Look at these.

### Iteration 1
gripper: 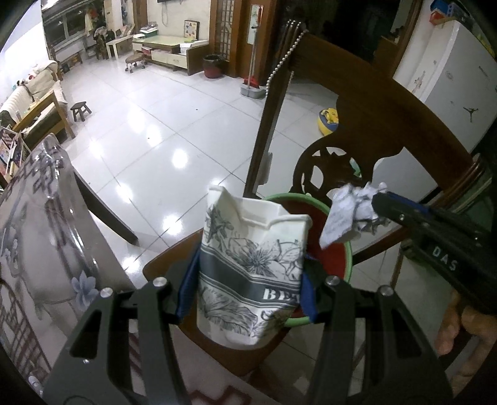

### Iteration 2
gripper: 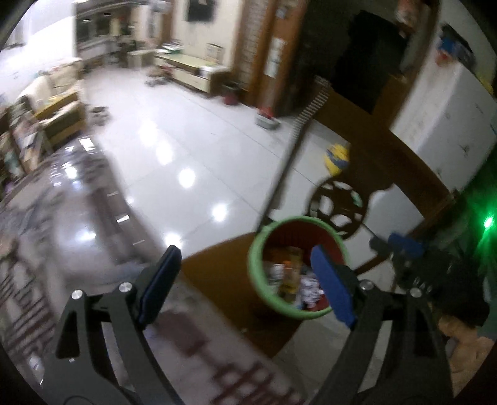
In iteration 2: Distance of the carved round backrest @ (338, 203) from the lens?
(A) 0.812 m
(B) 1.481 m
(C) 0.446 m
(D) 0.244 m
(C)
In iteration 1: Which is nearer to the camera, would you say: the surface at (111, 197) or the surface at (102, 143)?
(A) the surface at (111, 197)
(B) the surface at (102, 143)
(A)
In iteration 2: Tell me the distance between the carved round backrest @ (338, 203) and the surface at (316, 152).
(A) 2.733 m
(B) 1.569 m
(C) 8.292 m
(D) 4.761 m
(B)
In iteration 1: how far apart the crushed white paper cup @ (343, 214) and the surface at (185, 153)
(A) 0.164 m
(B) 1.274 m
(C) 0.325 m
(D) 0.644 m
(B)
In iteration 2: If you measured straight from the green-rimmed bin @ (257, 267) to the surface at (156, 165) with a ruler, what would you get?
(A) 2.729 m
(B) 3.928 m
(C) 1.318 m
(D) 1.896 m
(C)
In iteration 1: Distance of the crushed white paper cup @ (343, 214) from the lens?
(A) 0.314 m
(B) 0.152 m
(B)
